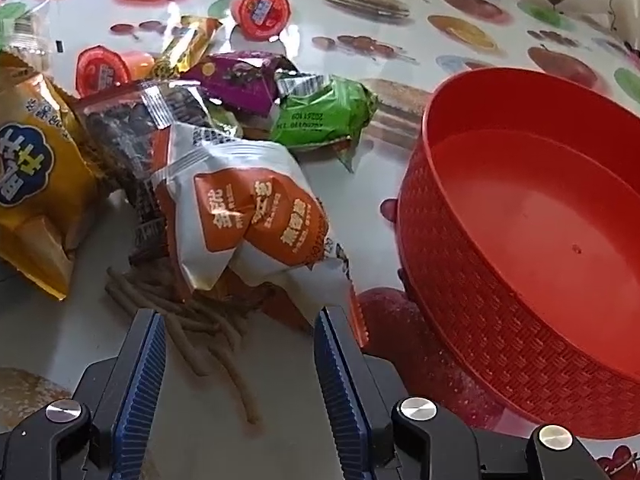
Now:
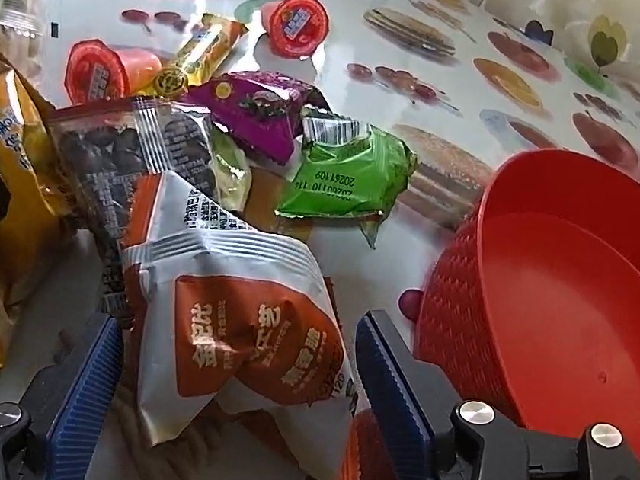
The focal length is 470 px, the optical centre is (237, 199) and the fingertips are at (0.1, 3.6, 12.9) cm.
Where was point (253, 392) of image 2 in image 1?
[262, 254]
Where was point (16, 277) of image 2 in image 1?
[68, 227]
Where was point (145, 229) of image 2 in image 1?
[165, 161]
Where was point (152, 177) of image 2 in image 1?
[163, 131]
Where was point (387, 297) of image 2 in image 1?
[368, 209]
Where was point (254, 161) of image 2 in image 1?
[243, 122]
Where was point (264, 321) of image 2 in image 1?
[260, 192]
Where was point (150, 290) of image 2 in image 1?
[176, 191]
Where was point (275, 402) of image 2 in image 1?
[281, 263]
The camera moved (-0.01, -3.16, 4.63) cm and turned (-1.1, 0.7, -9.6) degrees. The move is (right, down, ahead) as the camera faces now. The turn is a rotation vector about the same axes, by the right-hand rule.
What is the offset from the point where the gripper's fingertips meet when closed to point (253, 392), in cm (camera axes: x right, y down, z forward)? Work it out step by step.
In image 1: (262, 254)
Lens distortion: too large to triangulate
Depth: about 11.1 cm
Right of the camera: about 0.4 cm
Down from the camera: about 4.9 cm
From the fingertips = (right, down, depth) - fingertips = (0.4, 4.9, 11.1) - (0.1, 3.6, 12.9) = (0.3, 1.3, -1.8) cm
Is that point where the fingertips would close? yes
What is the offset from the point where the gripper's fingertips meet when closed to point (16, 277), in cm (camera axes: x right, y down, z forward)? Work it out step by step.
In image 1: (68, 227)
Lens distortion: too large to triangulate
Depth: about 15.0 cm
Right of the camera: about -7.8 cm
Down from the camera: about 2.8 cm
From the fingertips = (right, down, depth) - fingertips = (-7.8, 2.8, 15.0) - (0.1, 3.6, 12.9) = (-7.9, -0.8, 2.1) cm
Is that point where the fingertips would close? no
